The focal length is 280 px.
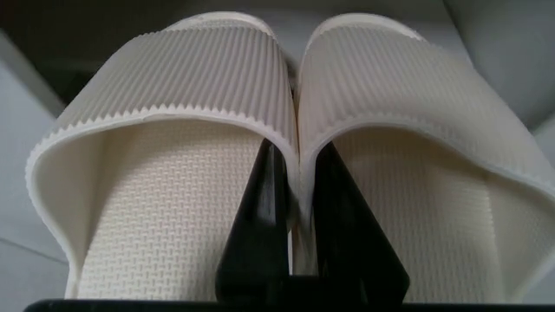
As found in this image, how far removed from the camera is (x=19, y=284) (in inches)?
28.65

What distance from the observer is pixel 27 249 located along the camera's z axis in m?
0.78

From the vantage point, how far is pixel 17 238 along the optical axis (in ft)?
2.61

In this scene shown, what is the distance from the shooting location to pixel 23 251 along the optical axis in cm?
77.3

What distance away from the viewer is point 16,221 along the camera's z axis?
80.3 centimetres
